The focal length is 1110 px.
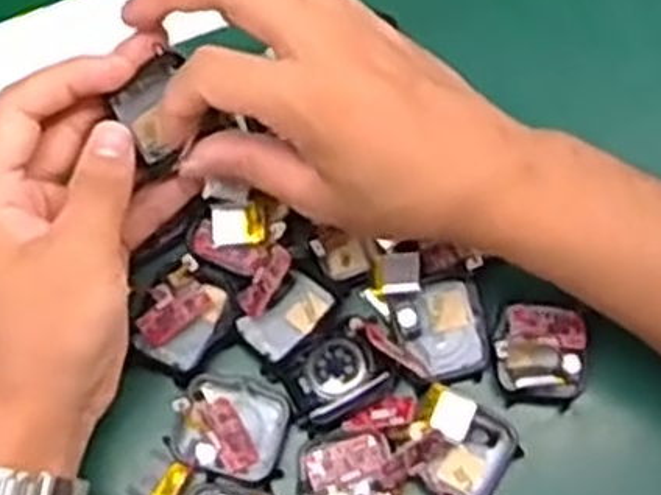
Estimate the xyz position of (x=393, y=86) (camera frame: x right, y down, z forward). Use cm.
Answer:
(2.2, -5.7, 38.9)

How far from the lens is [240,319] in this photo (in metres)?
0.461

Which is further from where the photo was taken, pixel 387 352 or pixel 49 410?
pixel 387 352

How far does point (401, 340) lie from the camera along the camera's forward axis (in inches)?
17.90

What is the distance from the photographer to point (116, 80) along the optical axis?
0.402m

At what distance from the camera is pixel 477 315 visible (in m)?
0.456

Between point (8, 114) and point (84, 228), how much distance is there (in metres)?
0.049

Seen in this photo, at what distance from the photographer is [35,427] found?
1.277 ft

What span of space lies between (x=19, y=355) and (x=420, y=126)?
160mm

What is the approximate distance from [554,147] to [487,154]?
1.09 inches

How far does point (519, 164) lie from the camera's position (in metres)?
0.401

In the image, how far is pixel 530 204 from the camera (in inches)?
15.57

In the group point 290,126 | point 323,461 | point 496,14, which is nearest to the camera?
point 290,126

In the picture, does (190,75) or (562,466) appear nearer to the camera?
(190,75)

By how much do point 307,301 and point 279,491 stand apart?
0.077 meters

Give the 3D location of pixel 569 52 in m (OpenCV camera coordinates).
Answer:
(0.115, -0.094, 0.526)

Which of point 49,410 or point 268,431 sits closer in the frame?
point 49,410

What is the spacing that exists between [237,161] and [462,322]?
0.118 m

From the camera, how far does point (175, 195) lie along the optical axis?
1.449 ft

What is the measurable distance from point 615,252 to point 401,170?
0.083 meters

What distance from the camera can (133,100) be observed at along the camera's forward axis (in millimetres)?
424

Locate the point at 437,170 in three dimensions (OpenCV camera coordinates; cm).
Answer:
(3.8, -2.7, 39.2)

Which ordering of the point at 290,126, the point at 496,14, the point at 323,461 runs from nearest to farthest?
the point at 290,126
the point at 323,461
the point at 496,14
